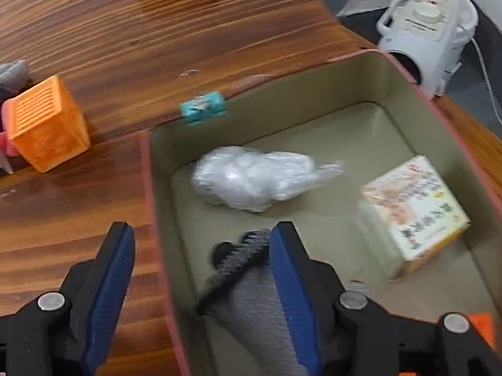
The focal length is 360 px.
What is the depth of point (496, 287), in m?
0.150
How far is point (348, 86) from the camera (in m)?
0.249
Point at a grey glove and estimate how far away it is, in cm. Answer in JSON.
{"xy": [268, 303], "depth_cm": 15.7}
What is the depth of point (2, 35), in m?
0.514
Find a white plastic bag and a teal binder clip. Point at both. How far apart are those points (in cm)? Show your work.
White plastic bag: at (256, 176), depth: about 20.9 cm
Teal binder clip: at (204, 108), depth: about 22.5 cm
Gap across the image: about 5.1 cm
Depth gap = 22.5 - 20.9 = 1.6 cm
Straight-line distance = sqrt(gap across the image^2 + depth gap^2) = sqrt(5.1^2 + 1.6^2) = 5.3 cm
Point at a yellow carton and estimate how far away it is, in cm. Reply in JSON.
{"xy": [416, 208], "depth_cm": 16.5}
